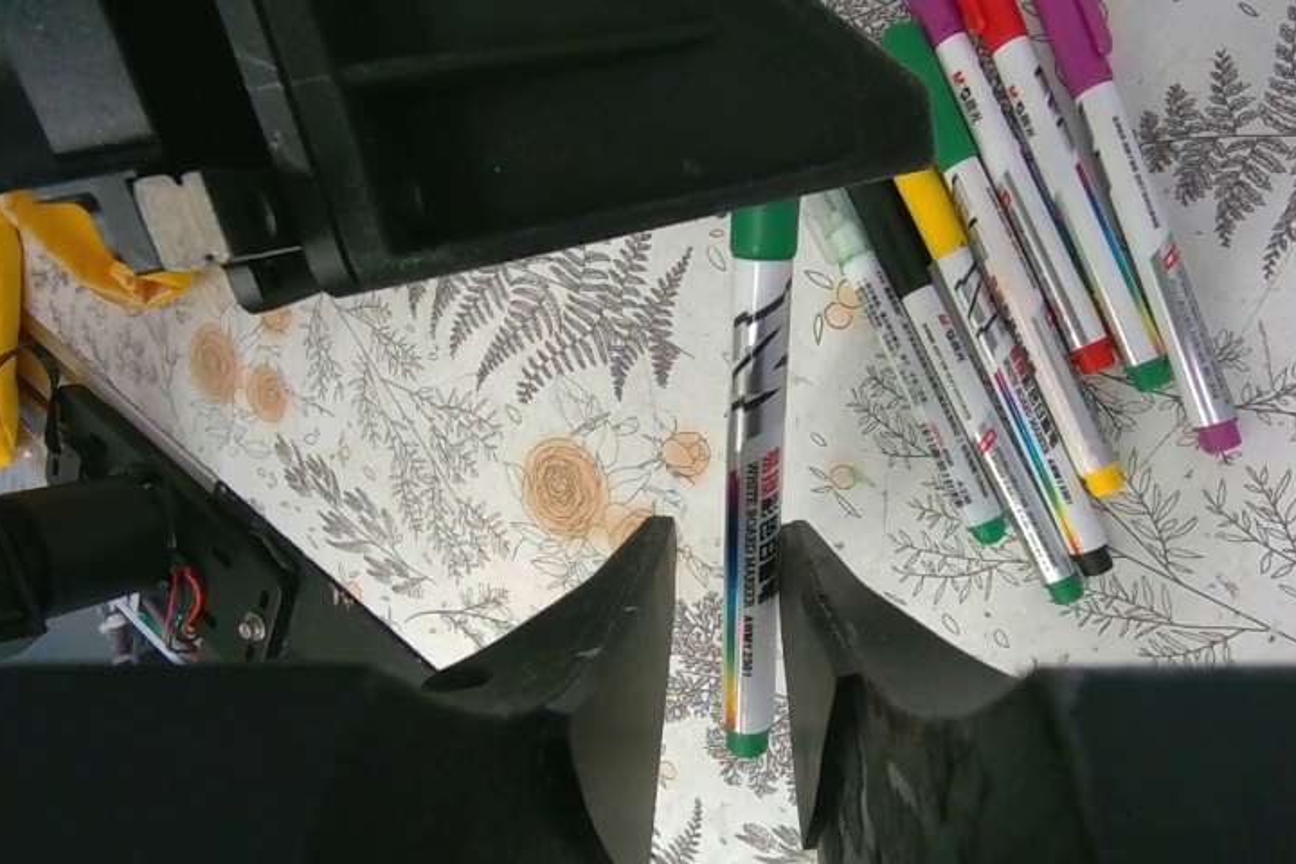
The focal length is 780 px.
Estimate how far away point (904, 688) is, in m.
0.071
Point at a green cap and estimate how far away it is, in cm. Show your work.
Position in the image: (764, 225)
Edges: (731, 229), (796, 229)
Apparent size = 796 - 731 = 65 px
Actual size ≈ 1.0 cm
Distance from the camera = focal length × actual size / apparent size = 780 × 1.0 / 65 = 12.0 cm
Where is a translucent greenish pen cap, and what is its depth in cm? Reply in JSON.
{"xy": [1151, 373], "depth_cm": 20.4}
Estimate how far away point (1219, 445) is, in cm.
20.0
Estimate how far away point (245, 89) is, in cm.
9.0
